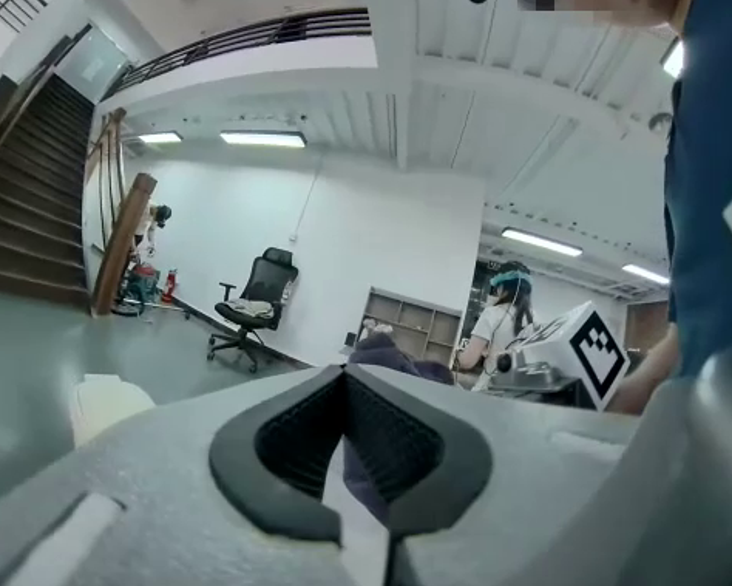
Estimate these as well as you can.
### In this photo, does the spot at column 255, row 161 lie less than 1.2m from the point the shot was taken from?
No.

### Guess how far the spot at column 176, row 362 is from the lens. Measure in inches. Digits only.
57

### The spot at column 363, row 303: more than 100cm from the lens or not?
Yes.

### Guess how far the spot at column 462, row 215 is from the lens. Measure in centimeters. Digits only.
232

